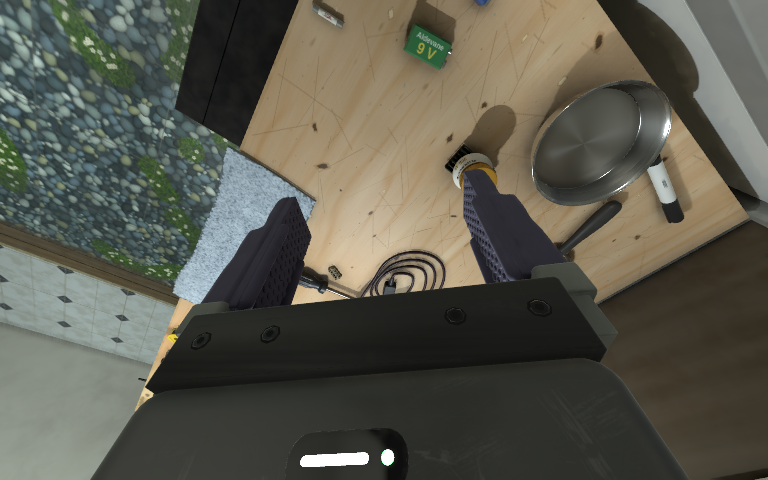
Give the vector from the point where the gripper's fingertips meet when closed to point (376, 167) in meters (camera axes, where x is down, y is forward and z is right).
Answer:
(-0.083, 0.234, -0.009)

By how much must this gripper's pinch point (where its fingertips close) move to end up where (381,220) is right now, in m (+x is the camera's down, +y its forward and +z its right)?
(-0.013, 0.287, -0.003)

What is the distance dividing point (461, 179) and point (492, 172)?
0.121ft

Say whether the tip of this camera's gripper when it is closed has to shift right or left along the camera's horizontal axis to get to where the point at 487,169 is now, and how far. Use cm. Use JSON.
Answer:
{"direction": "right", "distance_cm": 12.6}

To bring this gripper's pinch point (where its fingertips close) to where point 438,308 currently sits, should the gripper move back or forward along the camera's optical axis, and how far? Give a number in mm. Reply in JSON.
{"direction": "back", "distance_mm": 89}

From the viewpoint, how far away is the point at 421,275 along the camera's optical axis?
1.679ft

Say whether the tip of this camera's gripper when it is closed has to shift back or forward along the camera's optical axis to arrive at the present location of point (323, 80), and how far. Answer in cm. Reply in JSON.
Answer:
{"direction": "forward", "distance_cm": 17.0}

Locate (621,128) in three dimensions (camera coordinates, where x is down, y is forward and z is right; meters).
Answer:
(-0.139, 0.341, 0.296)

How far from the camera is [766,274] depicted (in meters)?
0.39

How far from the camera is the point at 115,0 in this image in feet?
2.71

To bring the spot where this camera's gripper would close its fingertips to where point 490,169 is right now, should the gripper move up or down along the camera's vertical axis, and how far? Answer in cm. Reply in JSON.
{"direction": "up", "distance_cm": 6.6}

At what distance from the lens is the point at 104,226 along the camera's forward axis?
132.4 cm

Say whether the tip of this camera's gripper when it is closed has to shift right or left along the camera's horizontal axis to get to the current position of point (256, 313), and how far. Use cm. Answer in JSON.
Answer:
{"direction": "left", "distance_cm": 3.2}

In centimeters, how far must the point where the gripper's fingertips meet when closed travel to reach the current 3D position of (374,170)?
25.0

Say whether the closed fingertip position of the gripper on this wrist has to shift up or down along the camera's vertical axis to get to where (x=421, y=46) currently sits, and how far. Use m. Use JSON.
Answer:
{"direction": "up", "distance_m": 0.185}

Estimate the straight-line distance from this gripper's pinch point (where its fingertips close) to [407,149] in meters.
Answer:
0.24

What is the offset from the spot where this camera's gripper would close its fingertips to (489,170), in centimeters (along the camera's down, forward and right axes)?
(-6.5, 17.9, 12.9)

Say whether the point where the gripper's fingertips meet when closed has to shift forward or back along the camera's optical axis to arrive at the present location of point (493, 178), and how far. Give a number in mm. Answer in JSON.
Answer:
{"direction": "forward", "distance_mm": 186}

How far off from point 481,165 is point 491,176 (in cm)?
1.9
